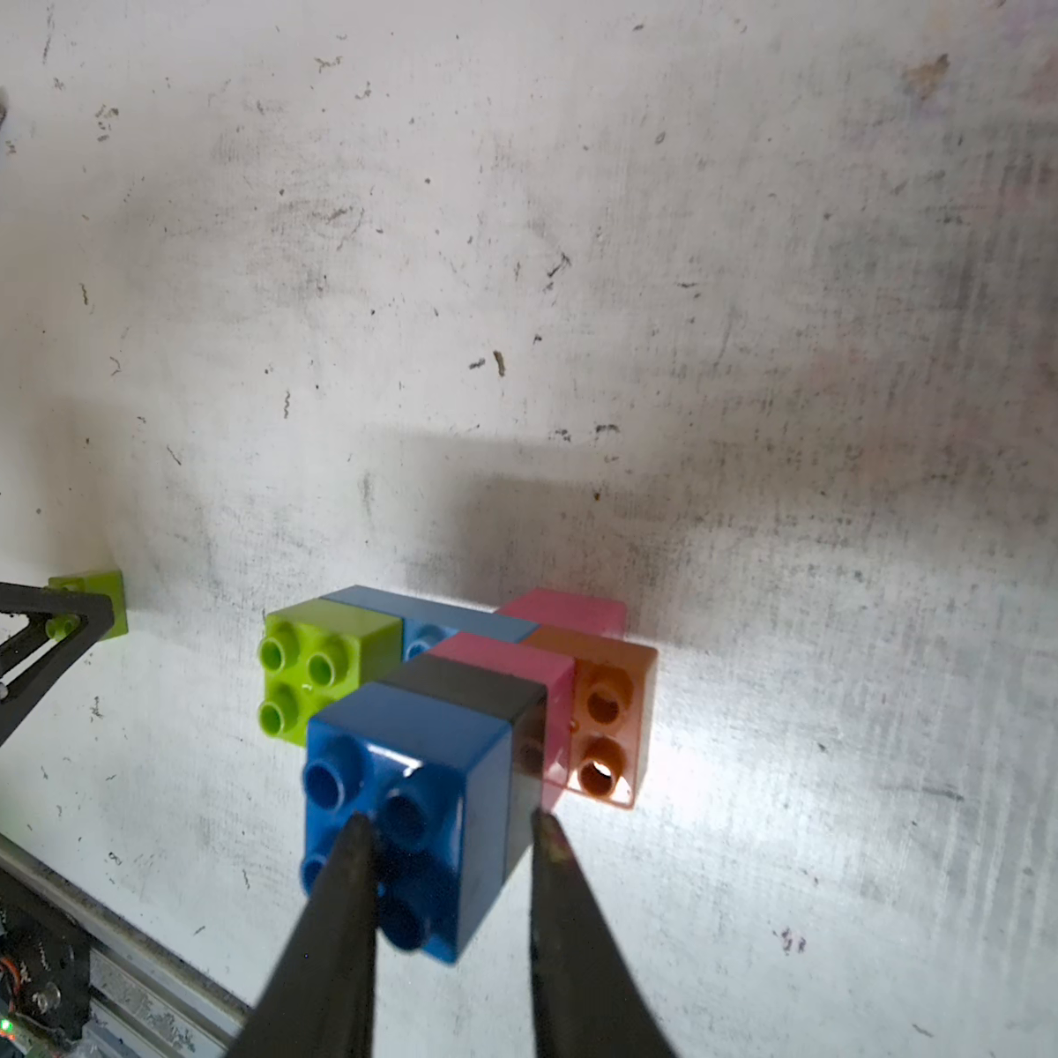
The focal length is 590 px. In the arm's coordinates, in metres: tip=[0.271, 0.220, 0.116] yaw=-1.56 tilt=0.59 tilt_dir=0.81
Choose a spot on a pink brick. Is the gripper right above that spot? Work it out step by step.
Pink brick: at (592, 614)
Going straight down, the gripper lands at: (459, 854)
Gap right in the picture ≈ -0.002 m
Gap up in the picture ≈ 0.018 m
Picture right, in the arm's axes = (cos(yaw), sin(yaw)) = (cos(-1.56), sin(-1.56)) = (0.011, -1.000)
Picture up, in the arm's axes = (-sin(yaw), cos(yaw)) = (1.000, 0.011)
Move = gap right × picture right + gap up × picture up = -0.002 × (0.011, -1.000) + 0.018 × (1.000, 0.011) = (0.018, 0.002) m
New position = tip + move = (0.271, 0.220) + (0.018, 0.002) = (0.289, 0.222) m
Distance to move = √(0.018² + 0.002²) = 0.018 m
Lined up (within 0.02 m)? 0.018 < 0.02, so yes
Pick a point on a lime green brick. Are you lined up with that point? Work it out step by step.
Lime green brick: at (332, 644)
Going straight down, the gripper lands at: (459, 854)
Gap right in the picture ≈ -0.062 m
Gap up in the picture ≈ 0.014 m
Picture right, in the arm's axes = (cos(yaw), sin(yaw)) = (cos(-1.56), sin(-1.56)) = (0.011, -1.000)
Picture up, in the arm's axes = (-sin(yaw), cos(yaw)) = (1.000, 0.011)
Move = gap right × picture right + gap up × picture up = -0.062 × (0.011, -1.000) + 0.014 × (1.000, 0.011) = (0.013, 0.062) m
New position = tip + move = (0.271, 0.220) + (0.013, 0.062) = (0.284, 0.282) m
Distance to move = √(0.013² + 0.062²) = 0.063 m
Lined up (within 0.02 m)? 0.063 ≥ 0.02, so no
